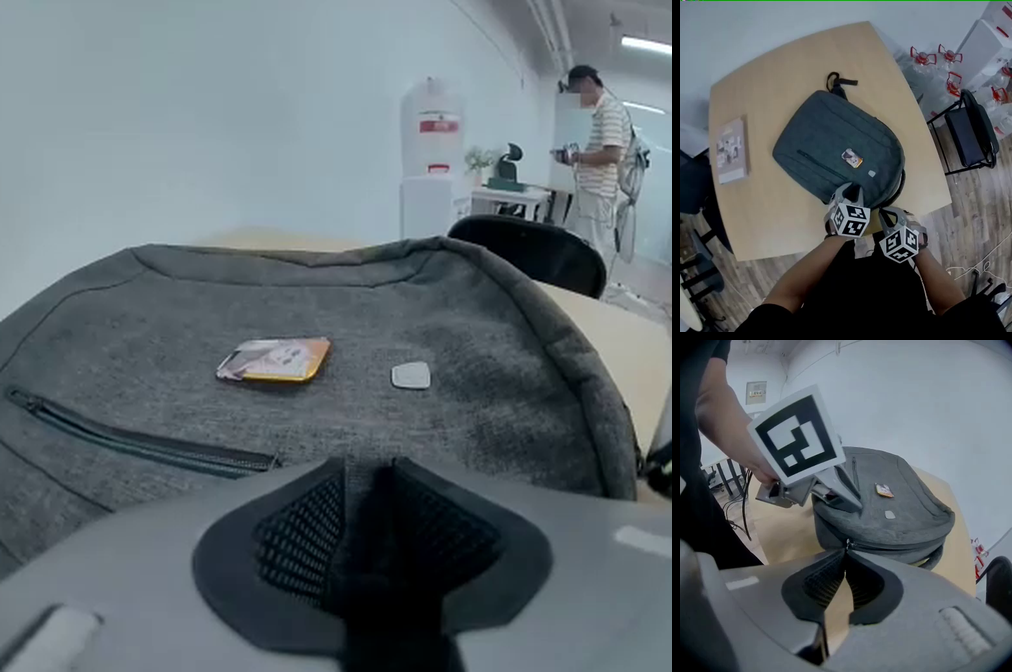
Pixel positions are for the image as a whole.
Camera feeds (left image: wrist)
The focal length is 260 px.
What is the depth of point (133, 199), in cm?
48.6
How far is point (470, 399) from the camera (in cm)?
11.1
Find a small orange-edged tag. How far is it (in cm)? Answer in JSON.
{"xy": [277, 362], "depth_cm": 14.3}
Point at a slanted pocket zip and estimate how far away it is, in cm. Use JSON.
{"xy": [138, 439], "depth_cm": 8.5}
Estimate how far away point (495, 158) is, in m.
1.870
